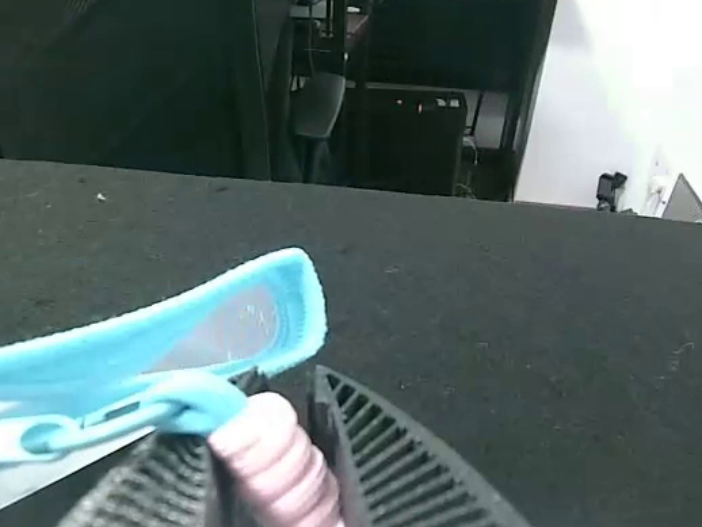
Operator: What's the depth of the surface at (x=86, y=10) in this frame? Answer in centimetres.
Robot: Somewhere near 61.5 cm.
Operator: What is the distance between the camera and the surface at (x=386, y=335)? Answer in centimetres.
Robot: 33.0 cm or so.
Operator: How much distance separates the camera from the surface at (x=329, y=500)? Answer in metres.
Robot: I'd say 0.112 m.
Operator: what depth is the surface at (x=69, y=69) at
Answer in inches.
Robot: Somewhere near 25.0 in.
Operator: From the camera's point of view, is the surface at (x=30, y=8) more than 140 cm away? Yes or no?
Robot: No
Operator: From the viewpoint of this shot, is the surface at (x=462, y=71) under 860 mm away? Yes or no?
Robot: No
